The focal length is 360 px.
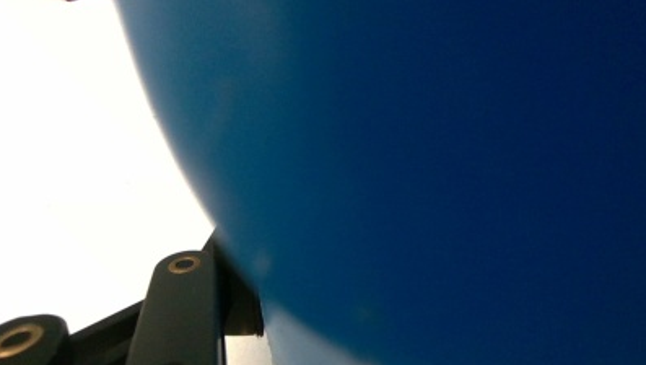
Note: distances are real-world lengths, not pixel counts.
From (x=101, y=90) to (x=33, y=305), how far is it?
146 millimetres

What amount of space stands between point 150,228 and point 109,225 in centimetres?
2.1

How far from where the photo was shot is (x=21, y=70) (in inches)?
9.78

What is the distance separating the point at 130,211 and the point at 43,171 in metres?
0.062

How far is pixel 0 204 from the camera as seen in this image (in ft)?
0.596

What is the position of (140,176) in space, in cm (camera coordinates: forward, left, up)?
(19.5, 10.1, 0.3)

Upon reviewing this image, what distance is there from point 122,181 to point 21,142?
7.4cm

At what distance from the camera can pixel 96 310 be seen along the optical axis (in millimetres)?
151

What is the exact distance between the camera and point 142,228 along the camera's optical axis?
0.175m

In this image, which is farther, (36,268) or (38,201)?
(38,201)

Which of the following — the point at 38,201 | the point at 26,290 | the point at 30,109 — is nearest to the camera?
the point at 26,290

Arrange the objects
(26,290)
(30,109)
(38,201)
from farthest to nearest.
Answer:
(30,109) > (38,201) > (26,290)

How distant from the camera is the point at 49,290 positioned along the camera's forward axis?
0.510 ft

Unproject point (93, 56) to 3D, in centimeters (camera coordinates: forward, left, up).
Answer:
(26.2, 17.0, 9.4)

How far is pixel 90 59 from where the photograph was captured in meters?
0.259

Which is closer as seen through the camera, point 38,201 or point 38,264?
point 38,264

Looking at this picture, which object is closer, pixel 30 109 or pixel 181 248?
pixel 181 248

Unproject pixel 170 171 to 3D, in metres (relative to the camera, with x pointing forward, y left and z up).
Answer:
(0.198, 0.086, 0.006)

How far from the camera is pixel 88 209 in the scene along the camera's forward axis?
181mm

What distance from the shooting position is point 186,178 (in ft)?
0.581

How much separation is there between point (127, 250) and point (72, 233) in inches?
1.21

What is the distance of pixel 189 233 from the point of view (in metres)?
0.175
